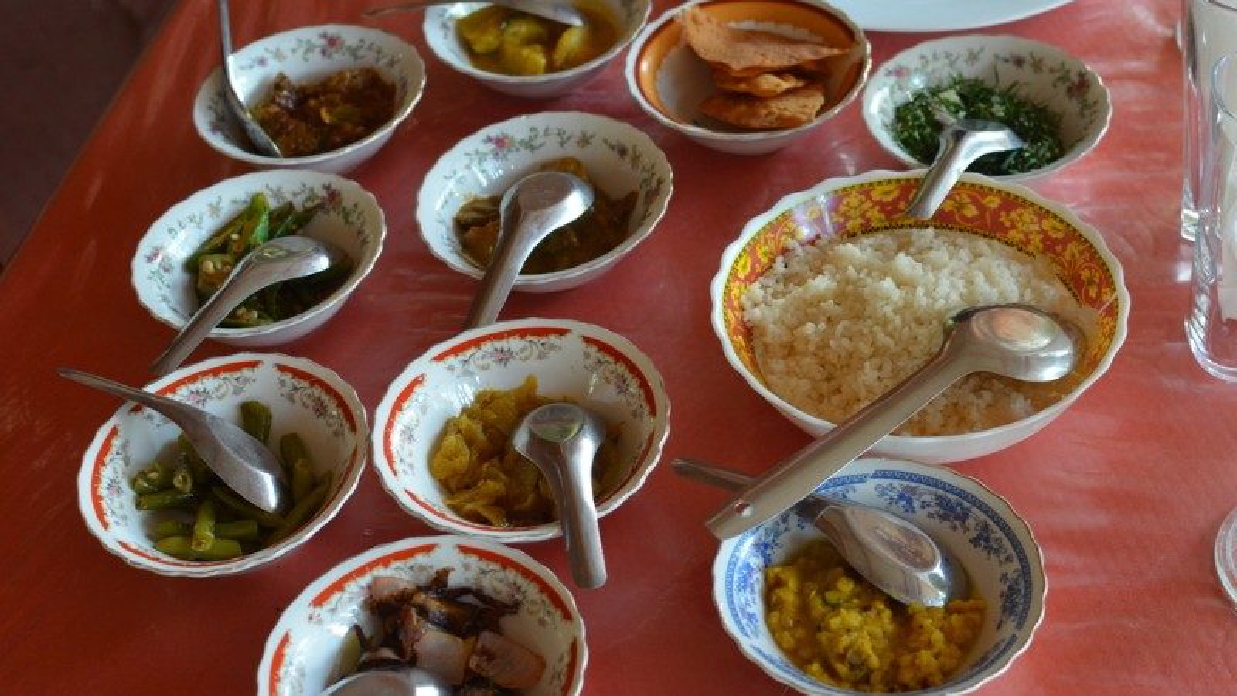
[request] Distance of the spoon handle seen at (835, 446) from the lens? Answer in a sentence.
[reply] The distance from the camera to the spoon handle seen at (835, 446) is 79.4 cm.
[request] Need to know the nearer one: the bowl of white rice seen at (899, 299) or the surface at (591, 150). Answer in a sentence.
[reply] Of the surface at (591, 150) and the bowl of white rice seen at (899, 299), the one nearer the lens is the bowl of white rice seen at (899, 299).
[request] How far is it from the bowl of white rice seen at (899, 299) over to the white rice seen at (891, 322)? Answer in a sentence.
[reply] Measured in 3D, the distance from the bowl of white rice seen at (899, 299) to the white rice seen at (891, 322) is 1.5 cm.
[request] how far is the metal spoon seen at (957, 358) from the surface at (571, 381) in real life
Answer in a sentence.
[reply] The Euclidean distance from the surface at (571, 381) to the metal spoon seen at (957, 358) measures 19.6 cm.
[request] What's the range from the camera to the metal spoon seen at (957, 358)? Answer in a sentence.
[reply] The metal spoon seen at (957, 358) is at a depth of 83.4 cm.
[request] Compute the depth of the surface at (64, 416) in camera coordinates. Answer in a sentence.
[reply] The camera is separated from the surface at (64, 416) by 95.1 cm.
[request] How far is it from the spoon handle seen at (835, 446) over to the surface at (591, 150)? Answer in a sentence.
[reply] The real-world distance between the spoon handle seen at (835, 446) and the surface at (591, 150) is approximately 31.3 cm.
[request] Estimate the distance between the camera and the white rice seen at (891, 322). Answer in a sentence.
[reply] The image puts the white rice seen at (891, 322) at a depth of 88.3 cm.
